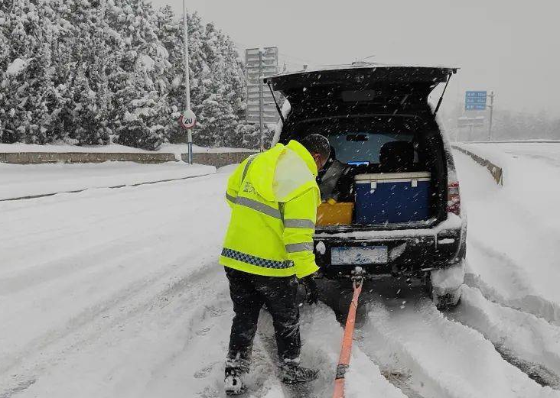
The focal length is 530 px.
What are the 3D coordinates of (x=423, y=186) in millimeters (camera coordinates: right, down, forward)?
(1274, -111, 4730)

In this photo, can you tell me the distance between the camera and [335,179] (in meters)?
5.10

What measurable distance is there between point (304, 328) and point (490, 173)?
1218 centimetres

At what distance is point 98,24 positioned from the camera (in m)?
31.0

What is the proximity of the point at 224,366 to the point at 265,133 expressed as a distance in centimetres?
4379

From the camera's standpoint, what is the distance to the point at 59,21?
2910 centimetres

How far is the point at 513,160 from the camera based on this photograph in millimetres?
17869

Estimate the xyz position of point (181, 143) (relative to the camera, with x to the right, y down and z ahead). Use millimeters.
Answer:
(-8196, -4662, 43569)

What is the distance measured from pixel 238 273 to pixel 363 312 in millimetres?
1729

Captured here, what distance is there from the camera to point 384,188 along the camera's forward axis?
4746 millimetres

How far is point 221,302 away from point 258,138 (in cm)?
4595

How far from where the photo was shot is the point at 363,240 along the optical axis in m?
4.20

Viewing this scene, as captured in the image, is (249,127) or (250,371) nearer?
(250,371)

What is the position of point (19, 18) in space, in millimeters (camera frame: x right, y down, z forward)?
(-13435, -9316, 26618)

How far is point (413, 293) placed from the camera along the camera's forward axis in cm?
505

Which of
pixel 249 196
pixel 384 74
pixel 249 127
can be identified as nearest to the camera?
pixel 249 196

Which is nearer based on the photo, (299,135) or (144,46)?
(299,135)

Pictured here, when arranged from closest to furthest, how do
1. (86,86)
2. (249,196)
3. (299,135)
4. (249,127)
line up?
(249,196) → (299,135) → (86,86) → (249,127)

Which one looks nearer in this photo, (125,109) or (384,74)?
(384,74)

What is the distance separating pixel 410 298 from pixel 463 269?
66cm

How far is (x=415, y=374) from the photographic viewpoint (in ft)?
10.9

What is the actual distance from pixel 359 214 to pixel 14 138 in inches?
1045

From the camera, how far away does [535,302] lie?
4.53 m
